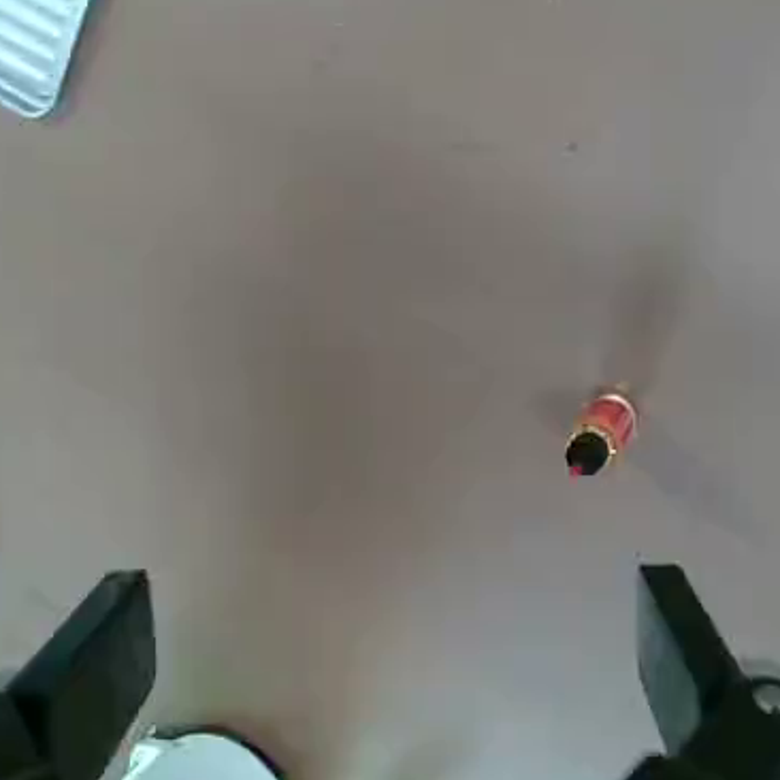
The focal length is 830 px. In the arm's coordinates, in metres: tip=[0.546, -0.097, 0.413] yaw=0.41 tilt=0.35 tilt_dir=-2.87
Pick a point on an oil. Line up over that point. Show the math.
Oil: at (599, 429)
Where the gripper would land: (654, 324)
Gap right in the picture: about -0.021 m
Gap up in the picture: about -0.053 m
Picture right, in the arm's axes = (cos(yaw), sin(yaw)) = (cos(0.41), sin(0.41)) = (0.917, 0.399)
Picture up, in the arm's axes = (-sin(yaw), cos(yaw)) = (-0.399, 0.917)
Move = gap right * picture right + gap up * picture up = -0.021 * (0.917, 0.399) + (-0.053) * (-0.399, 0.917) = (0.002, -0.057) m
Goal = tip + move = (0.546, -0.097) + (0.002, -0.057) = (0.548, -0.154) m
Length of the move = sqrt(0.002^2 + (-0.057)^2) = 0.057 m
Lined up before the move (within 0.02 m)? 0.057 >= 0.02, so no
